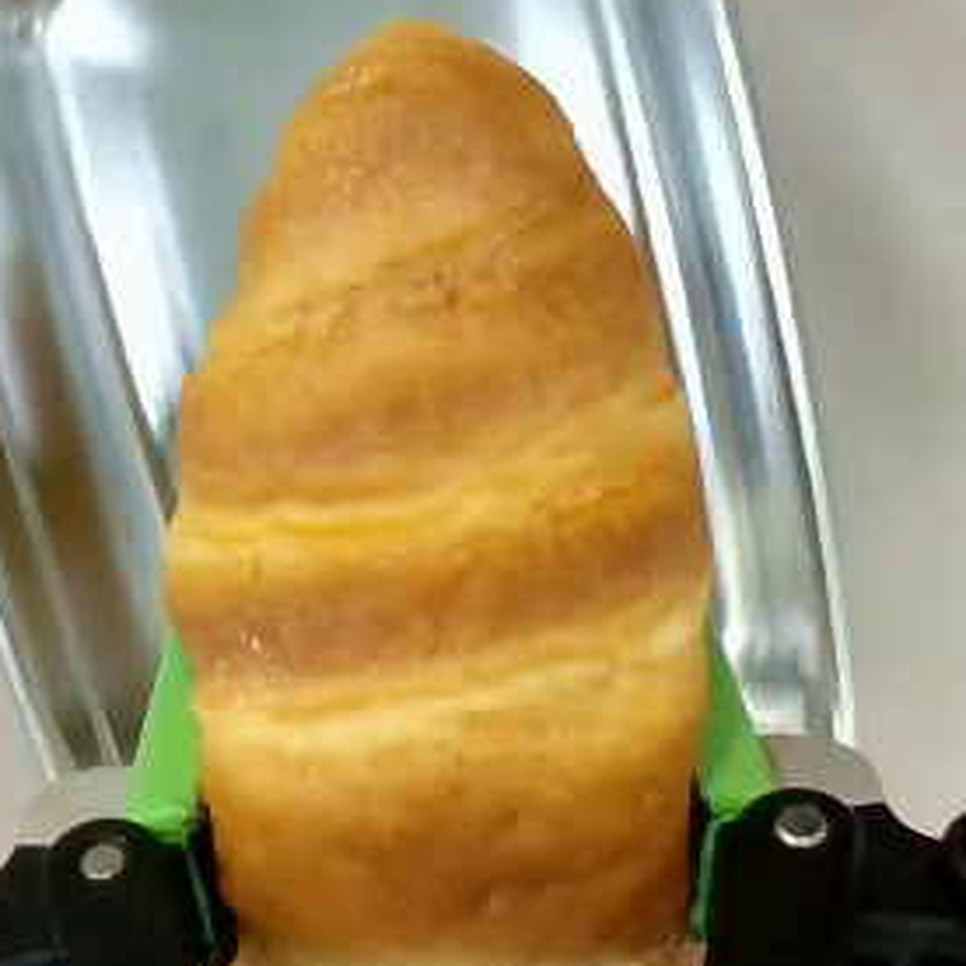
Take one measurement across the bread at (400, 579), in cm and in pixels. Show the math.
Real span ≈ 5.0 cm
Opposite edges: (166, 579), (708, 579)
Apparent span = 708 - 166 = 542 px
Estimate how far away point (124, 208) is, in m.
0.230
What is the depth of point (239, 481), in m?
0.114
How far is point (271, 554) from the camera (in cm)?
11.0
